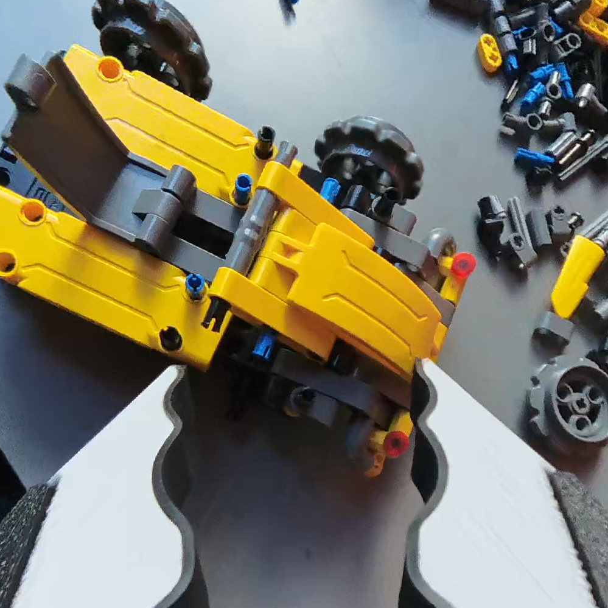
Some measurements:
<question>How far away does the part-built yellow-and-black vehicle model near (203, 236) sit from the point where this was shot?
a. 156 millimeters
b. 60 millimeters
c. 97 millimeters</question>
<answer>a.</answer>
<question>Please tell me whether point (0, 499) or point (593, 358) is farther from the camera.
a. point (593, 358)
b. point (0, 499)</question>
<answer>b.</answer>
<question>Say whether point (254, 560) is located less than 300 millimeters from the camera that shot this.
a. No
b. Yes</question>
<answer>b.</answer>
<question>Checking: how far is point (268, 73) from my camera right now?
a. 221 millimeters
b. 417 millimeters</question>
<answer>a.</answer>
<question>Tell me the distance from the camera to point (402, 354).
a. 15 millimeters
b. 145 millimeters
c. 32 millimeters
d. 68 millimeters</question>
<answer>b.</answer>
<question>I wonder if point (398, 106) is further away from the camera than point (332, 506).
a. Yes
b. No</question>
<answer>a.</answer>
<question>Point (402, 354) is how far from the part-built yellow-and-black vehicle model near (203, 236)?
a. 42 millimeters
b. 69 millimeters</question>
<answer>b.</answer>
